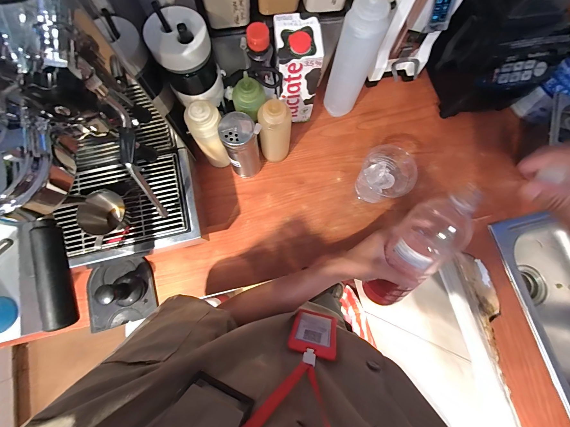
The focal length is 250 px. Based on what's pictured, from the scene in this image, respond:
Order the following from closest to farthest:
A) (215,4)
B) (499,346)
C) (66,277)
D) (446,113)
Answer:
(66,277) < (215,4) < (499,346) < (446,113)

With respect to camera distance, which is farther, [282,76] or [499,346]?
[499,346]

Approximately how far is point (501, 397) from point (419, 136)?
566mm

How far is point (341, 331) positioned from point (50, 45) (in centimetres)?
48.7

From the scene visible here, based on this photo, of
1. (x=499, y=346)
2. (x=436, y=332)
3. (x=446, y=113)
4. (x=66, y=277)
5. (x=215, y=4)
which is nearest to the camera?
(x=66, y=277)

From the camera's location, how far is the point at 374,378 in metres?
0.333

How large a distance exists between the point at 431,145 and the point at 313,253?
376mm

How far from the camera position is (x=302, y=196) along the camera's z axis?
0.548 meters

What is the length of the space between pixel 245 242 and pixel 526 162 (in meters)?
0.439

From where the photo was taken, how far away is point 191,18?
353 mm

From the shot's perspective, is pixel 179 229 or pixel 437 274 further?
pixel 437 274

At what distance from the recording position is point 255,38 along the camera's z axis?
0.392 meters

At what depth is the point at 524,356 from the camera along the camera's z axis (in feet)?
1.607

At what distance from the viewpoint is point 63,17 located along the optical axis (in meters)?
0.224

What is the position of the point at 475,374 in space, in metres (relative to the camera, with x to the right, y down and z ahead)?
(0.424, 0.358, 0.554)

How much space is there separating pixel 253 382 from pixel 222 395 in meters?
0.042

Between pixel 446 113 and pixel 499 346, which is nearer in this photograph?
pixel 499 346

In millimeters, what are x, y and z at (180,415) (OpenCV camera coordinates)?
(-82, 159, 195)

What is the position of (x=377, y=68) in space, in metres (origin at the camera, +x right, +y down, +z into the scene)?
(0.206, -0.325, 0.556)

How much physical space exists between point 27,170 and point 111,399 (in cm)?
22.7

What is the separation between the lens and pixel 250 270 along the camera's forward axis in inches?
20.27

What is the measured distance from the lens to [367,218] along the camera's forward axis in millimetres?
534

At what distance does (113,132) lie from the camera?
0.313 m
